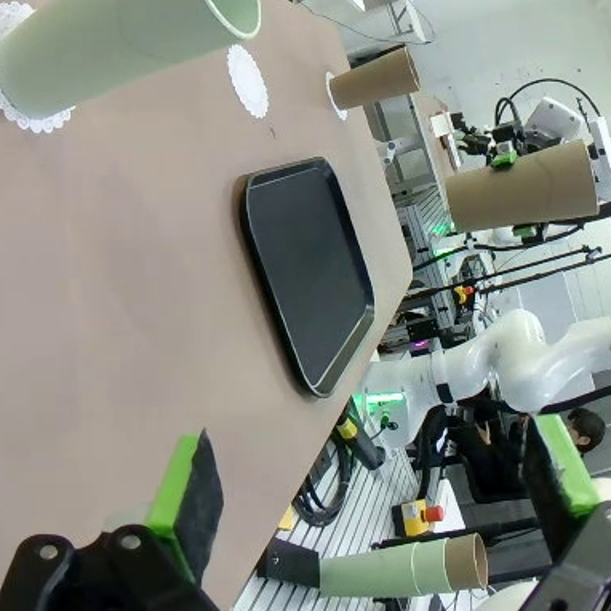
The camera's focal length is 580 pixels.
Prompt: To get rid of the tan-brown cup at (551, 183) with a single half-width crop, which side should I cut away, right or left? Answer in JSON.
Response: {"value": "right"}

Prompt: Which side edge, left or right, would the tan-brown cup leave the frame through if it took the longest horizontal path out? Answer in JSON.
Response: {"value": "left"}

